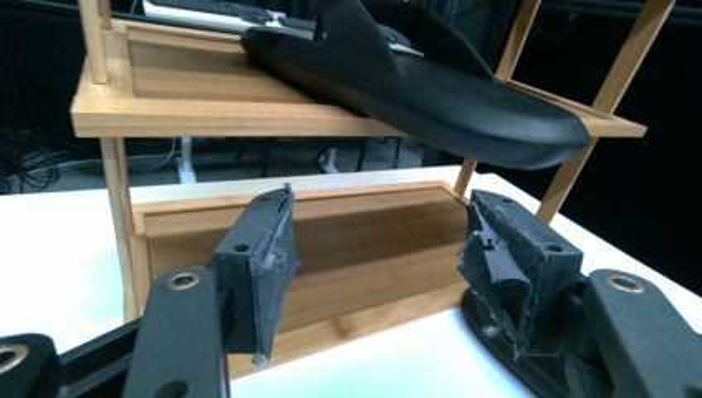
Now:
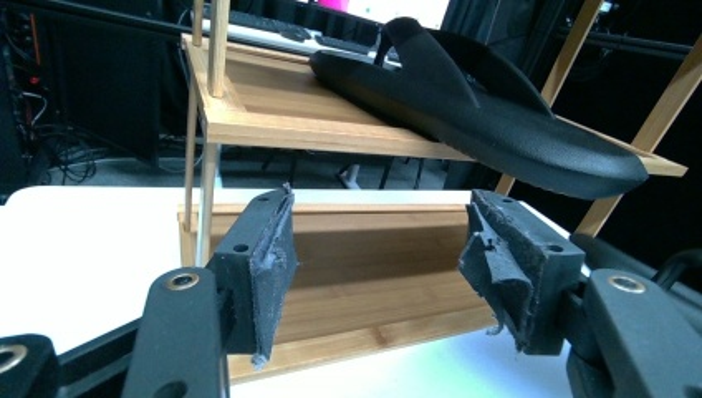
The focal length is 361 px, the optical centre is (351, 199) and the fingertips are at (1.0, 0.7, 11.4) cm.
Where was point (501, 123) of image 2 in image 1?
[427, 90]
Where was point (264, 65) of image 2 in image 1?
[189, 47]
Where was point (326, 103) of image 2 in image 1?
[250, 83]
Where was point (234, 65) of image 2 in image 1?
[151, 48]
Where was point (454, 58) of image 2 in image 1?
[393, 26]
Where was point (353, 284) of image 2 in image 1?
[313, 274]
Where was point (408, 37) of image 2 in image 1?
[332, 4]
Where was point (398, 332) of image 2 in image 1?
[359, 321]
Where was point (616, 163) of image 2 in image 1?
[552, 126]
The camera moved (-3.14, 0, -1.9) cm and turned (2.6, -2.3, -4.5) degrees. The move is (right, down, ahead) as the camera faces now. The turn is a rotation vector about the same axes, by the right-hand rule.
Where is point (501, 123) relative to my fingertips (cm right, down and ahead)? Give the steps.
Match in image 1: (427, 90)
Lens distortion: small
With the camera's turn undone = (427, 90) rotated by (-2.6, 2.3, 4.5) degrees = (449, 113)
Disparity in x = 449 - 501 = -52 px
Pixels from centre = 449 - 351 = 98 px
Depth = (focal length * move right - pixels from centre * move ahead) / disparity = (361 * (-3.14) - 98 * (-1.9)) / (-52) = (-1133.54 - (-186.2)) / (-52) = -947.34 / (-52) = 18.2 cm
Right of the camera = (x - centre x) * depth / focal length = (501 - 351) * 18.2 / 361 = 7.6 cm
Down from the camera = (y - centre y) * depth / focal length = (123 - 199) * 18.2 / 361 = -3.8 cm
Offset = (right, down, depth) - fingertips = (7.6, -3.8, 18.2) - (1.0, 0.7, 11.4) = (6.6, -4.5, 6.8) cm
Between the fingers? no
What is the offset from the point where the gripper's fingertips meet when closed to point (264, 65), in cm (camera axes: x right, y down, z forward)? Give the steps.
Match in image 1: (189, 47)
Lens distortion: small
With the camera's turn undone = (189, 47) rotated by (-2.6, 2.3, 4.5) degrees = (220, 57)
Disparity in x = 220 - 264 = -44 px
Pixels from centre = 220 - 351 = -131 px
Depth = (focal length * move right - pixels from centre * move ahead) / disparity = (361 * (-3.14) - (-131) * (-1.9)) / (-44) = (-1133.54 - 248.9) / (-44) = -1382.44 / (-44) = 31.4 cm
Right of the camera = (x - centre x) * depth / focal length = (264 - 351) * 31.4 / 361 = -7.6 cm
Down from the camera = (y - centre y) * depth / focal length = (65 - 199) * 31.4 / 361 = -11.7 cm
Offset = (right, down, depth) - fingertips = (-7.6, -11.7, 31.4) - (1.0, 0.7, 11.4) = (-8.6, -12.4, 20.0) cm
Between the fingers? no
